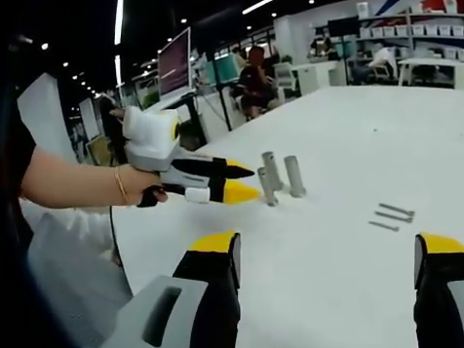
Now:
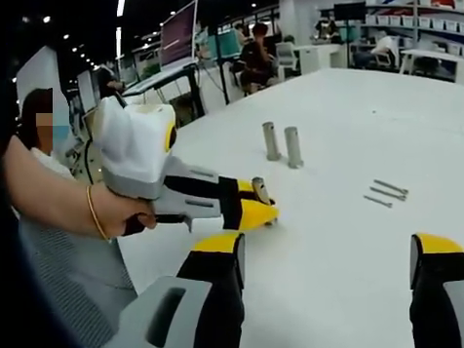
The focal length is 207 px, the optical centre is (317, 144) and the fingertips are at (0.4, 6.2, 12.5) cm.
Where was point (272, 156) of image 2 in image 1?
[274, 186]
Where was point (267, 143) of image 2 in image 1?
[268, 173]
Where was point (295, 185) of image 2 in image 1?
[298, 215]
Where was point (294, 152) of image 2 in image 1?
[296, 181]
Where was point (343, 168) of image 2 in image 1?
[346, 193]
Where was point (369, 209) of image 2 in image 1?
[375, 235]
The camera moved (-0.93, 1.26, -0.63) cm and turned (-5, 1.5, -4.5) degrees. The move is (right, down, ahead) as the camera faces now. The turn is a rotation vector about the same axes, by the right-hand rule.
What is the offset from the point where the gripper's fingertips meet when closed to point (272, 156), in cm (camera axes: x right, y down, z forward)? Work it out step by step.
In image 1: (274, 186)
Lens distortion: small
Without the rotation = (274, 186) rotated by (5, -1.5, 4.5) degrees = (266, 164)
Shift in y = 164 - 156 = 8 px, too small to triangulate
Depth by eye ≈ 34.6 cm
Right of the camera = (x - centre x) * depth / focal length = (272 - 317) * 34.6 / 207 = -7.5 cm
Down from the camera = (y - centre y) * depth / focal length = (156 - 144) * 34.6 / 207 = 2.0 cm
From the fingertips = (right, down, depth) - fingertips = (-7.5, 2.0, 34.6) - (0.4, 6.2, 12.5) = (-7.9, -4.2, 22.1) cm
Between the fingers? no
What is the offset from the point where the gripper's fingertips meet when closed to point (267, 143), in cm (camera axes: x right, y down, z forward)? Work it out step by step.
In image 1: (268, 173)
Lens distortion: small
Without the rotation = (268, 173) rotated by (5, -1.5, 4.5) degrees = (261, 151)
Shift in y = 151 - 143 = 8 px, too small to triangulate
Depth by eye ≈ 33.7 cm
Right of the camera = (x - centre x) * depth / focal length = (267 - 317) * 33.7 / 207 = -8.1 cm
Down from the camera = (y - centre y) * depth / focal length = (143 - 144) * 33.7 / 207 = -0.2 cm
From the fingertips = (right, down, depth) - fingertips = (-8.1, -0.2, 33.7) - (0.4, 6.2, 12.5) = (-8.5, -6.4, 21.2) cm
Between the fingers? no
